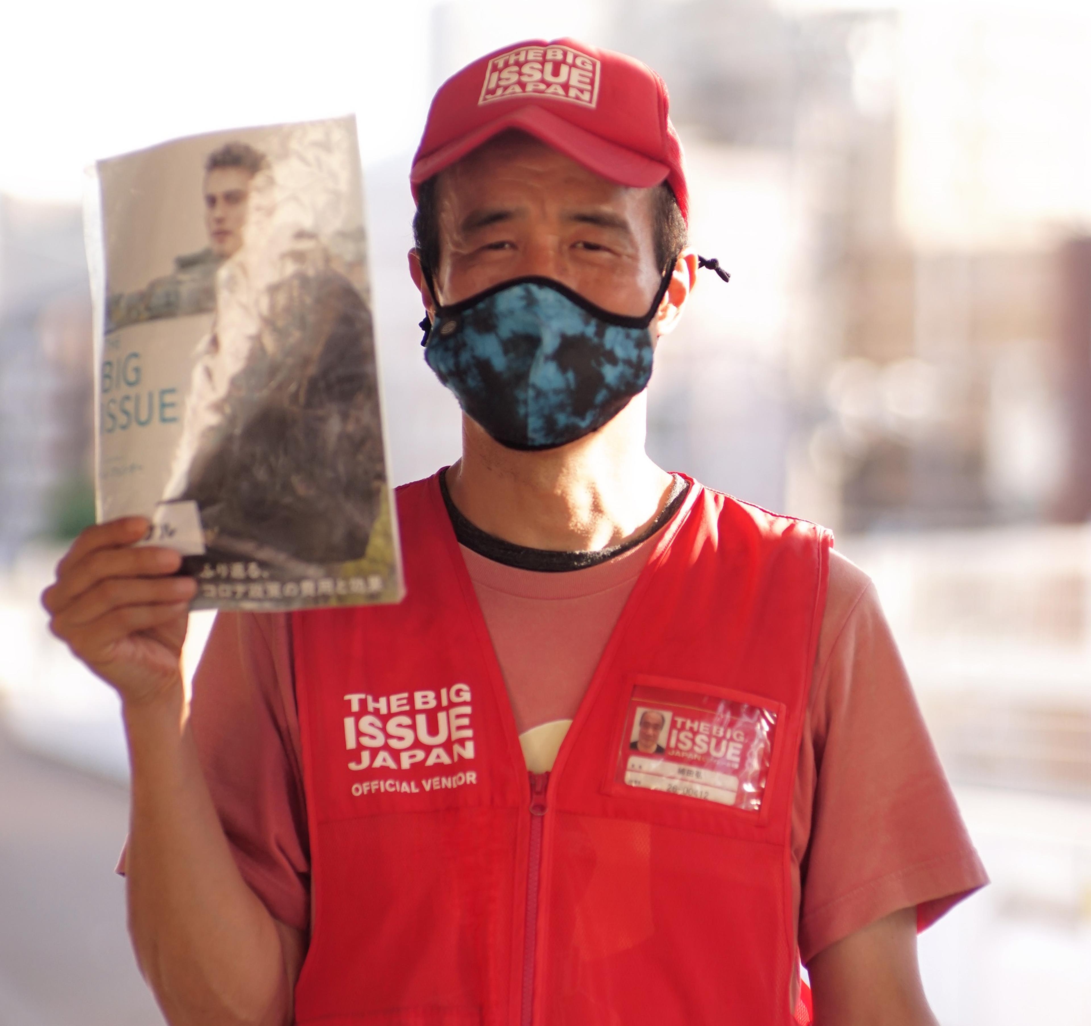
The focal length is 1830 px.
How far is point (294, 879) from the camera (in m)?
1.236
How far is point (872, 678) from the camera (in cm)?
123.3
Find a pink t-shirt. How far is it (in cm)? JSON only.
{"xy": [547, 674], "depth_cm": 125.6}
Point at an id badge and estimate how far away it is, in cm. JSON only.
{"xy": [697, 745], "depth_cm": 122.6}
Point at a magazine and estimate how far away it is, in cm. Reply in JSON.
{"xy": [243, 366], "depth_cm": 109.6}
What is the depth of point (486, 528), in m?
1.304
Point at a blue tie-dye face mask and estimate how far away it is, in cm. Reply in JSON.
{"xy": [540, 360], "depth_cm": 123.3}
